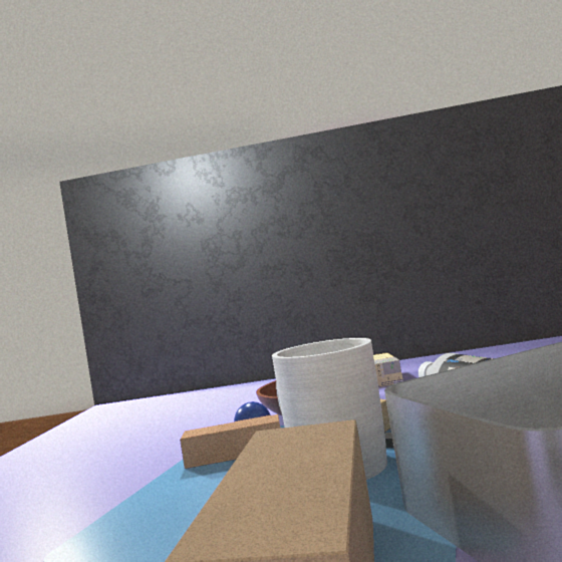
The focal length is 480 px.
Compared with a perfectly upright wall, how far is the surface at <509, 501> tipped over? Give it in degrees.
0
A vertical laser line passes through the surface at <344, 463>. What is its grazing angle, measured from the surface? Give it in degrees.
90
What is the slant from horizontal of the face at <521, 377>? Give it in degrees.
90
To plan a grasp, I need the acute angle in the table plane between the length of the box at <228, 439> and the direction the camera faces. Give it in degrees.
87
